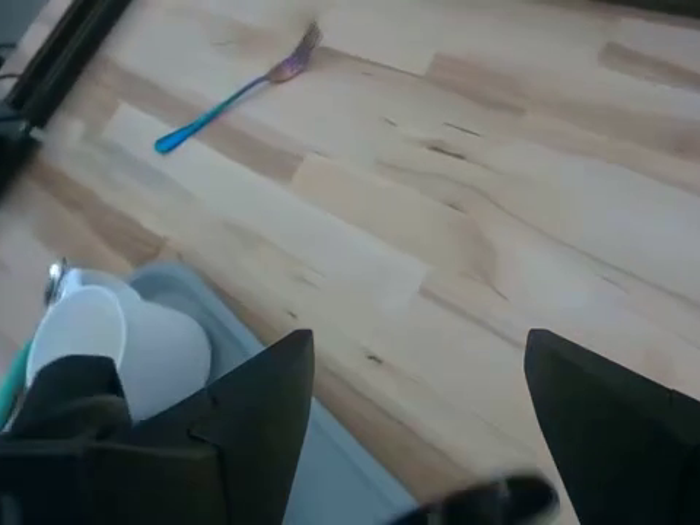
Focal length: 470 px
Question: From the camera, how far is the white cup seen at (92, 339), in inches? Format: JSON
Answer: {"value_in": 12.4}

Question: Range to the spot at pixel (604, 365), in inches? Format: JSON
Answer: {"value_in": 3.3}

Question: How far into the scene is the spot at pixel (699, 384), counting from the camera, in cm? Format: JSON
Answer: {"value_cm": 23.9}

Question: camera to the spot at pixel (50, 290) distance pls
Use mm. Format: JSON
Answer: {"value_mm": 477}

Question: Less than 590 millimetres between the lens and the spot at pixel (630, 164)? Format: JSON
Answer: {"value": true}

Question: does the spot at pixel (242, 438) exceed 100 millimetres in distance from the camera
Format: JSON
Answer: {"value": false}

